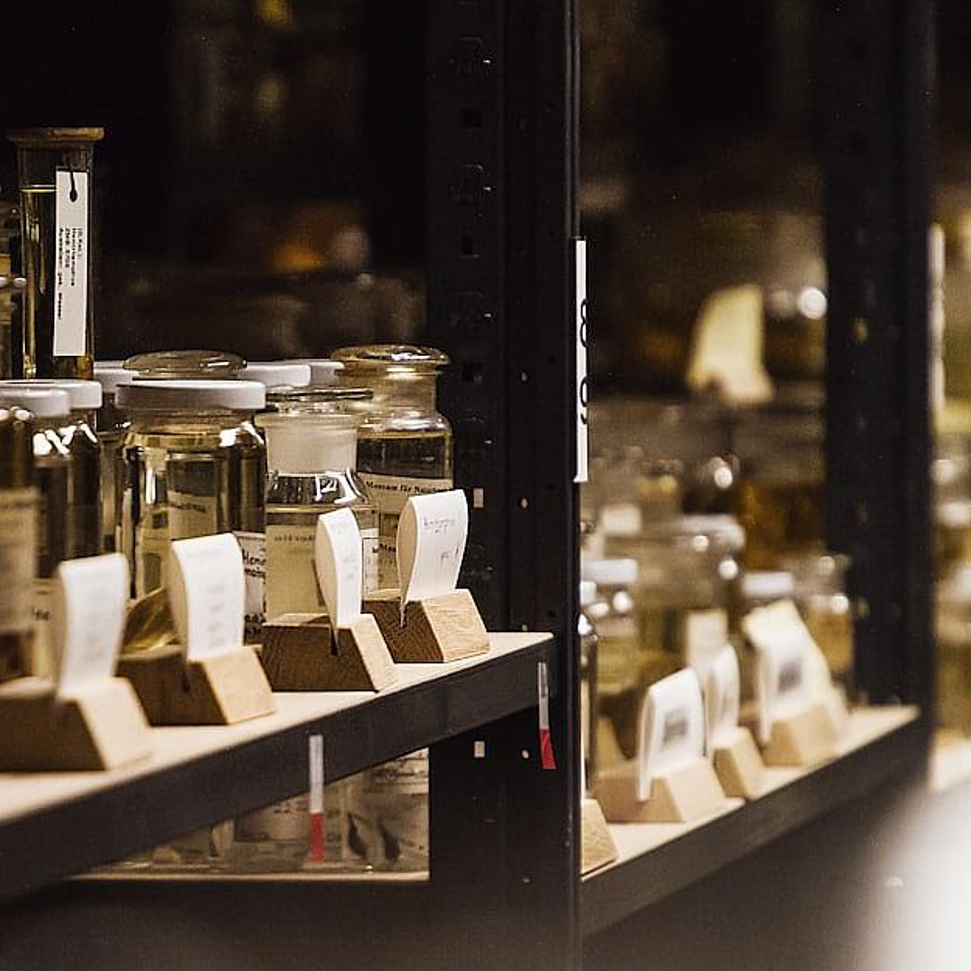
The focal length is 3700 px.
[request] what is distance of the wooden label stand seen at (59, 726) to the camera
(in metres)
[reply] The camera is 1.697 m from the wooden label stand seen at (59, 726).
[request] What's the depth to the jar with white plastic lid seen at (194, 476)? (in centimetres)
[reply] Roughly 193.1 cm.
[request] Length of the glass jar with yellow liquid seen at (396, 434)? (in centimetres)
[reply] Estimated 13.7 cm.
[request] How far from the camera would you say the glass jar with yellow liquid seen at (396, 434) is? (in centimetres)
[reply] 209.9 cm or so.
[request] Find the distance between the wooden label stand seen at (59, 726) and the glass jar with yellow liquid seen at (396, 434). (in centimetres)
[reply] It comes to 45.7 cm.
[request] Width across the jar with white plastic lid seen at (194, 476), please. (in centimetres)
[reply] The jar with white plastic lid seen at (194, 476): about 7.1 cm.
